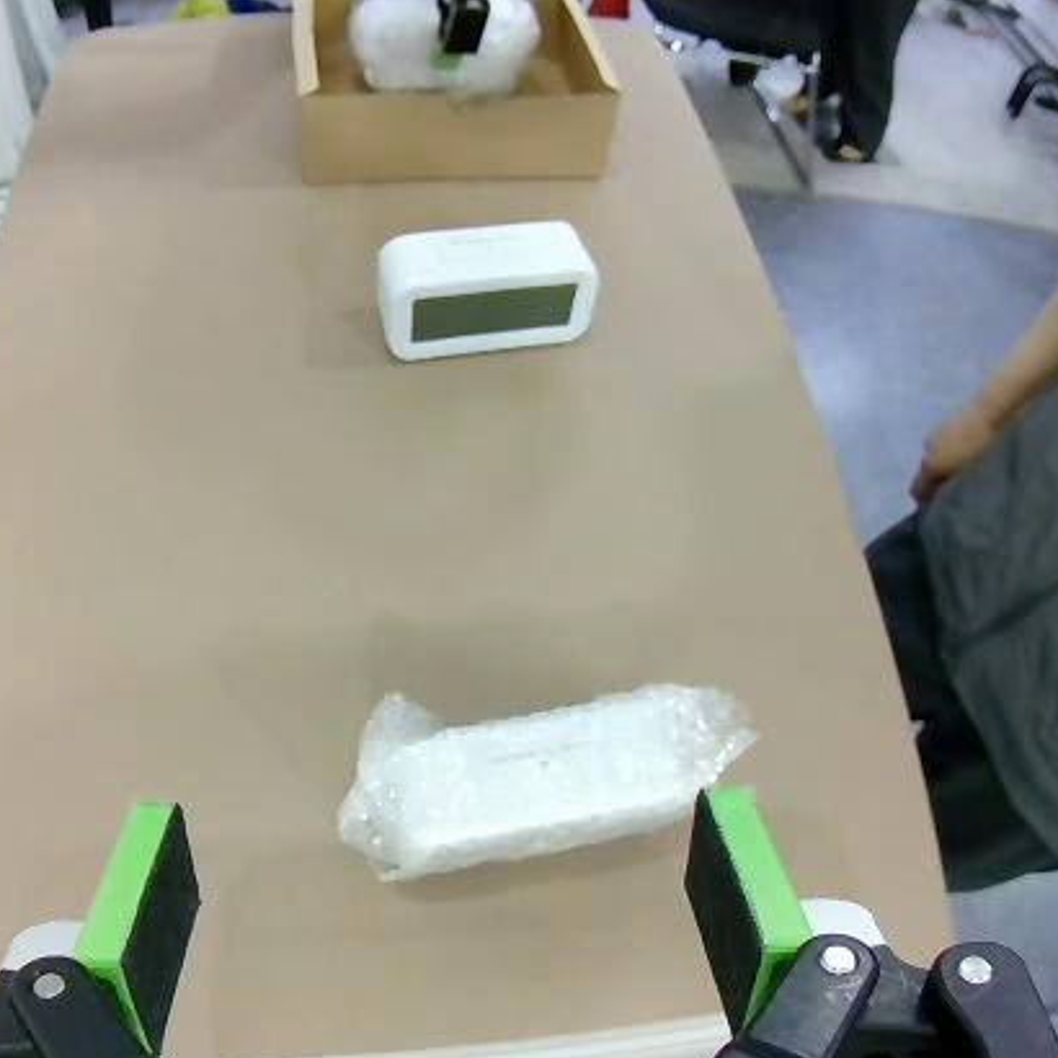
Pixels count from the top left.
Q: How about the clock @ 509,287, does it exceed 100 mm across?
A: no
